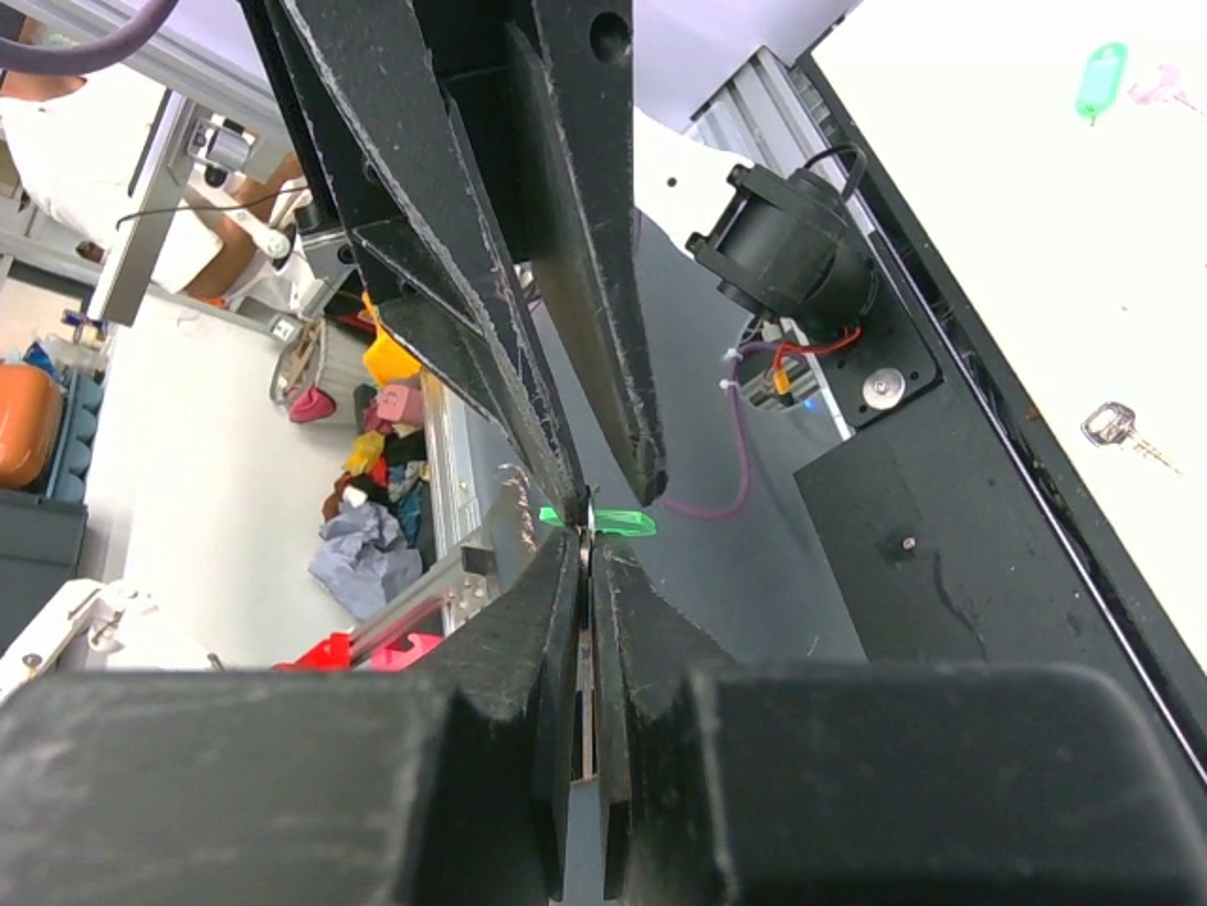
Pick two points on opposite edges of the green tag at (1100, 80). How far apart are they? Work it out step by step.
True size ~ 4.9 cm
Opposite edges: (1090, 117), (1112, 43)
Size in the image = sqrt((1112 - 1090)**2 + (117 - 43)**2) = 77 px
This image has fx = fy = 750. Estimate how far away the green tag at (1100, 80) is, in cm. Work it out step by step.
Depth = focal length * true size / size in the image = 750 * 4.9 / 77 = 47.7 cm
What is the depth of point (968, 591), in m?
0.43
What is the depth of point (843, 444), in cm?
51.7
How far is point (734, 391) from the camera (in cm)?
60.3
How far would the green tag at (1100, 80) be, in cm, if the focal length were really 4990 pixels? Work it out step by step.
Depth = focal length * true size / size in the image = 4990 * 4.9 / 77 = 317.5 cm
